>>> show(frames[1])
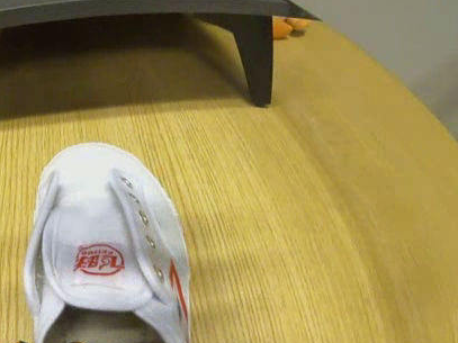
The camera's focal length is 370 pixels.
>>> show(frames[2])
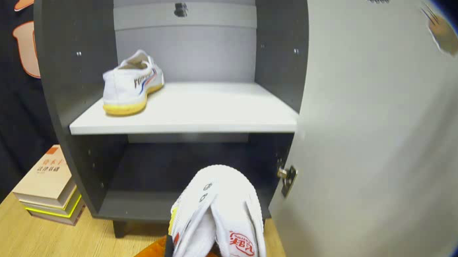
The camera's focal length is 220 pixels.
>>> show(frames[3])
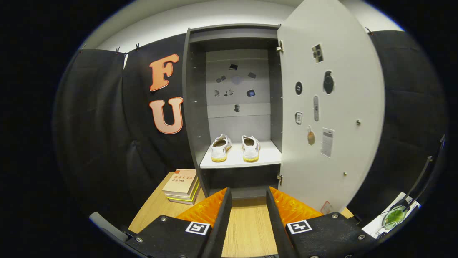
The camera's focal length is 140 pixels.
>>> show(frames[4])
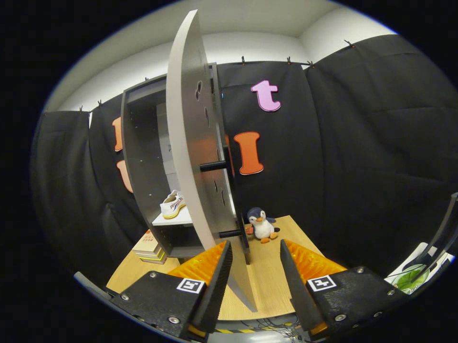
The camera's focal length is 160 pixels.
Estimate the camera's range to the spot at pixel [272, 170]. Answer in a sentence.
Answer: I'd estimate 100.4 centimeters.
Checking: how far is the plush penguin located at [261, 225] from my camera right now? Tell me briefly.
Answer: Close to 78.2 centimeters.
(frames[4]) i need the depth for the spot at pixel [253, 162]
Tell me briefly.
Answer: About 98.8 centimeters from the camera.
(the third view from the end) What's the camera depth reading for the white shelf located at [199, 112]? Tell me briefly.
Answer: 31.6 centimeters from the camera.
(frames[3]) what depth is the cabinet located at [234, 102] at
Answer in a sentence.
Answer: It's about 73.5 centimeters away.
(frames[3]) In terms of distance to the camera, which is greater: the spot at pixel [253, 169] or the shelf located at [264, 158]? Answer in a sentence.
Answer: The spot at pixel [253, 169] is further away.
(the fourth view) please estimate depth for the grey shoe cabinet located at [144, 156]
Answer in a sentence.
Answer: It's roughly 60.4 centimeters from the lens.
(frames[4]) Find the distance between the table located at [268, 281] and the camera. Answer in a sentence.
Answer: Its depth is about 43.9 centimeters.
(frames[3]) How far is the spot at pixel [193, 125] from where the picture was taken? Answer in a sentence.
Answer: The depth is 49.5 centimeters.
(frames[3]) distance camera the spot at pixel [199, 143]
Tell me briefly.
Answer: 55.6 centimeters or so.
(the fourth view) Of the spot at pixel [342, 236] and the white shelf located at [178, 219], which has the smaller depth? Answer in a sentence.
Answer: The white shelf located at [178, 219] is nearer.
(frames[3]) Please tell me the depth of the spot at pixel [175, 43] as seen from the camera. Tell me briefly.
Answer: Somewhere near 76.6 centimeters.
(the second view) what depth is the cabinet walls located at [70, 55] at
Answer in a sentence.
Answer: Its depth is about 24.1 centimeters.
